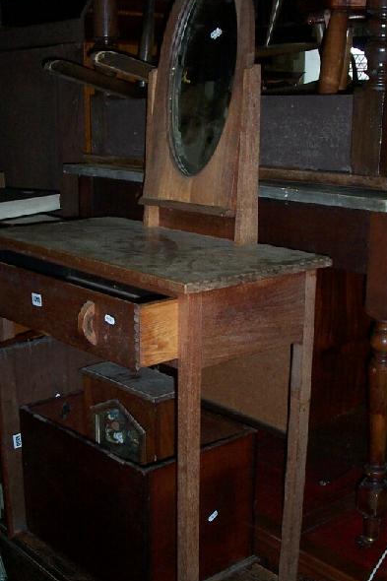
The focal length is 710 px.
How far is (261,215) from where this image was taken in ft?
5.20

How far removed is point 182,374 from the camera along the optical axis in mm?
1141

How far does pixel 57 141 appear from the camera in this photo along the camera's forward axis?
7.47 ft

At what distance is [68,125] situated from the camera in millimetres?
2212

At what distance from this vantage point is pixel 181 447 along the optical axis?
3.89 feet

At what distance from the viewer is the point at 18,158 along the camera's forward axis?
249 centimetres

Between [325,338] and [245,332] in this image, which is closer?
[245,332]

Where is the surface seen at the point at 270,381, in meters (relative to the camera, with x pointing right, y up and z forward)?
(0.21, -0.25, 1.97)

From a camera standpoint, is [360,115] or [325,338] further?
[325,338]

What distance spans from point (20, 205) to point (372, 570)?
4.40 ft

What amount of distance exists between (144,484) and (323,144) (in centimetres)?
77

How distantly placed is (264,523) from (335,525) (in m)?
0.16

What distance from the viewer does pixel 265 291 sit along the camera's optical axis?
1232 millimetres

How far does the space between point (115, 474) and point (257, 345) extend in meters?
0.39

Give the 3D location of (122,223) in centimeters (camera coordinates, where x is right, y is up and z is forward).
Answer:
(-17, 16, 167)

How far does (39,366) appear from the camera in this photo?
5.47 feet

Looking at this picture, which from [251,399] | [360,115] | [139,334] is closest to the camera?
[139,334]

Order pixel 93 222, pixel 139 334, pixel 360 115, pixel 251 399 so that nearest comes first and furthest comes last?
pixel 139 334
pixel 360 115
pixel 93 222
pixel 251 399

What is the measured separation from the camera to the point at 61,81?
2217mm

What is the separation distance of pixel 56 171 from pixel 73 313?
1199mm

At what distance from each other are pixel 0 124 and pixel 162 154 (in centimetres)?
124

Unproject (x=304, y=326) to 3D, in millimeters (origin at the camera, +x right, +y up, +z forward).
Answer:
(208, -67, 1332)
